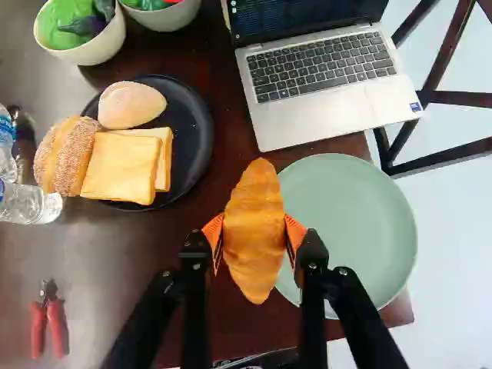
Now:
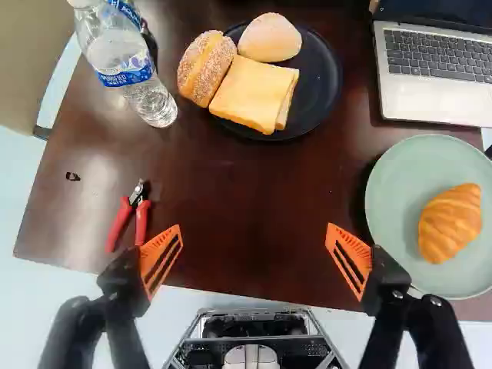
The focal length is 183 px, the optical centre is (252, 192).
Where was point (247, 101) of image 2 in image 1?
[117, 179]
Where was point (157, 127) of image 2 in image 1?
[44, 223]
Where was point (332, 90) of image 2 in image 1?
[206, 137]
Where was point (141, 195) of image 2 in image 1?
[47, 297]
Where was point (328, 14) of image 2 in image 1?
[192, 53]
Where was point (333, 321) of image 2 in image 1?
hidden
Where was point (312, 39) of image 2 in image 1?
[177, 88]
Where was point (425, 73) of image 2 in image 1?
[294, 93]
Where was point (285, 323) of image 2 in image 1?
hidden
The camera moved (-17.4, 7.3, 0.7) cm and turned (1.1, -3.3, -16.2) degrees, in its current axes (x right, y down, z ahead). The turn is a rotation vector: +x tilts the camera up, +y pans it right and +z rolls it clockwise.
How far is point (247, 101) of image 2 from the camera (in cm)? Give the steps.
Same point in image 1: (117, 179)
Lens distortion: small
Without the rotation = (117, 179) rotated by (-1.1, 3.3, 16.2) degrees = (141, 149)
Parallax in x = 141 - 247 = -106 px
Pixels from centre = 141 - 252 = -111 px
Depth = (focal length * move right - pixels from centre * move ahead) / parallax = (183 * (-17.4) - (-111) * 0.7) / (-106) = (-3184.2 - (-77.7)) / (-106) = -3106.5 / (-106) = 29.3 cm
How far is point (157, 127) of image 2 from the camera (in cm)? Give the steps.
Same point in image 1: (44, 223)
Lens distortion: too large to triangulate
Estimated depth: about 31.7 cm
